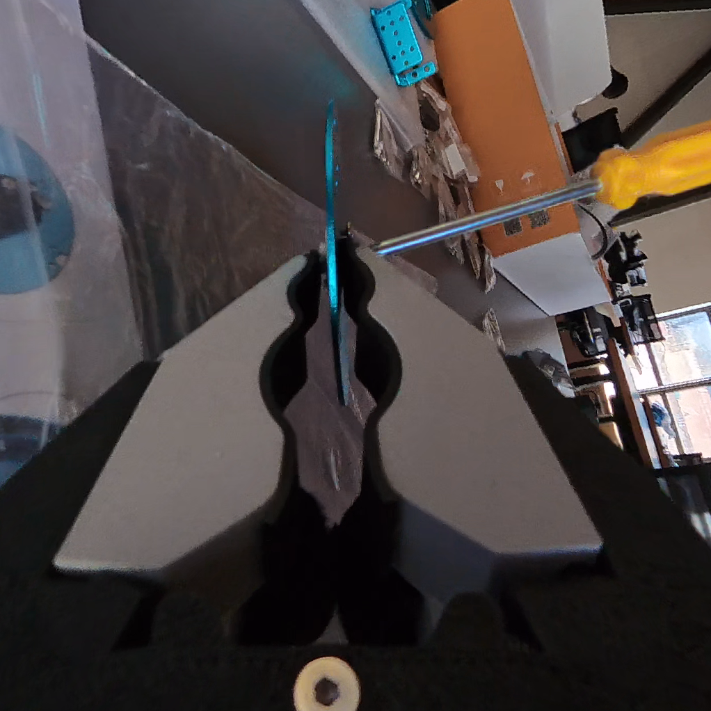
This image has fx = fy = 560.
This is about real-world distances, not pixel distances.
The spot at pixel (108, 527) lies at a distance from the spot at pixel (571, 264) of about 0.587 metres.
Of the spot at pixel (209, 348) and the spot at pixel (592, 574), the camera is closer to the spot at pixel (592, 574).
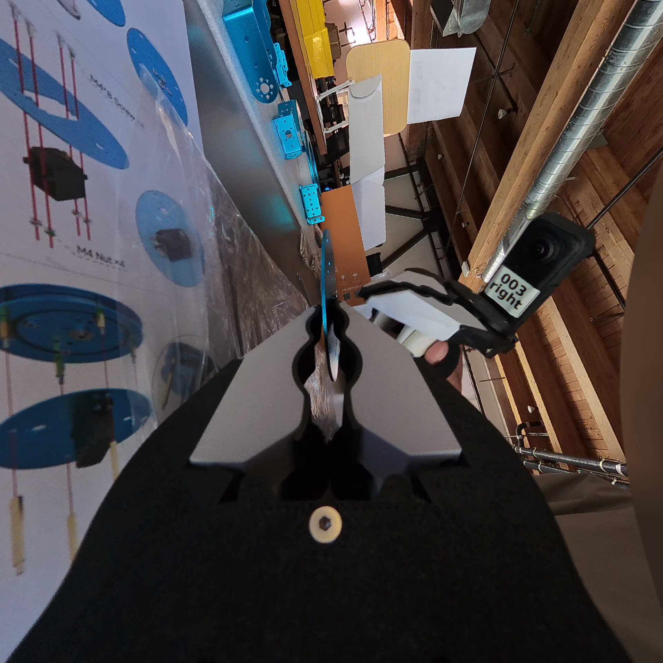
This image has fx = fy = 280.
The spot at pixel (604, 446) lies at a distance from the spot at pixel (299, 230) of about 4.999 metres.
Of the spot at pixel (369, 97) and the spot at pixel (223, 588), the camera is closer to the spot at pixel (223, 588).
